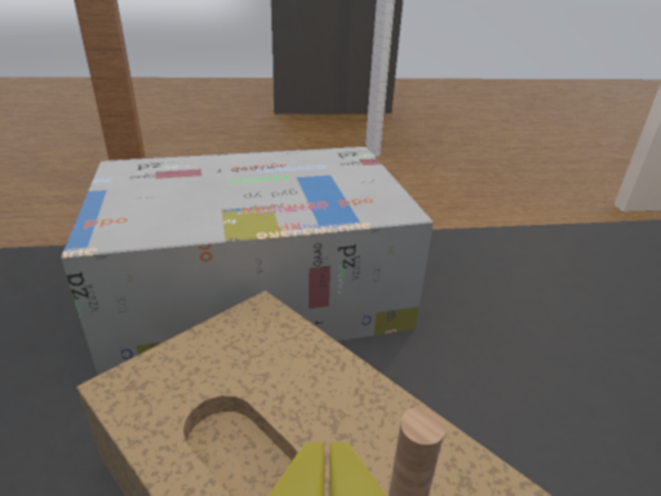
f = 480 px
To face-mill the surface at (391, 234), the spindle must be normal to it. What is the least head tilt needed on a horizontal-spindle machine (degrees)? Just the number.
0
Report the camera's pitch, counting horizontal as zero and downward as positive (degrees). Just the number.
32
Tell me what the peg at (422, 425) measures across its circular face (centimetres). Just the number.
1.2
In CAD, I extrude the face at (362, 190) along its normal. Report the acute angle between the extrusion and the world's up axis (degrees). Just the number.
0
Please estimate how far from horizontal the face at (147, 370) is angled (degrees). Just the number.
0
